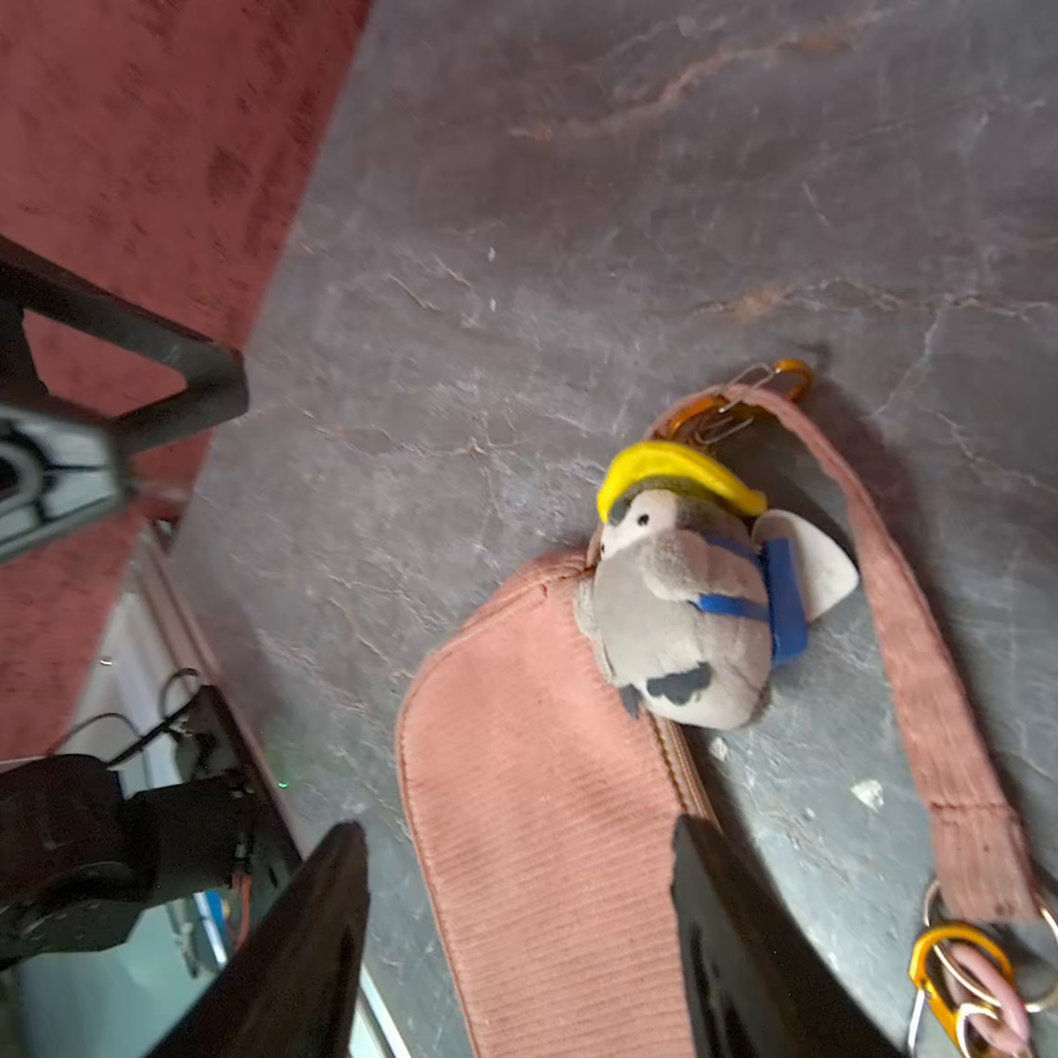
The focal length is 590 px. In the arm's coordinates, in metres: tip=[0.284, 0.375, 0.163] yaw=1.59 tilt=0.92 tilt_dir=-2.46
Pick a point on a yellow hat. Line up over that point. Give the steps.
Yellow hat: pixel (665, 466)
Spot straight below the gripper: (785, 751)
Offset right in the image ≈ -0.016 m
Offset up in the image ≈ 0.087 m
Image right, in the arm's axes = (cos(yaw), sin(yaw)) = (cos(1.59), sin(1.59)) = (-0.019, 1.000)
Image up, in the arm's axes = (-sin(yaw), cos(yaw)) = (-1.000, -0.019)
Move = offset right * image right + offset up * image up = -0.016 * (-0.019, 1.000) + 0.087 * (-1.000, -0.019) = (-0.087, -0.018) m
New position = tip + move = (0.284, 0.375) + (-0.087, -0.018) = (0.197, 0.357) m
Distance to move = sqrt((-0.087)^2 + (-0.018)^2) = 0.089 m
Lined up before the move (within 0.02 m)? 0.089 >= 0.02, so no
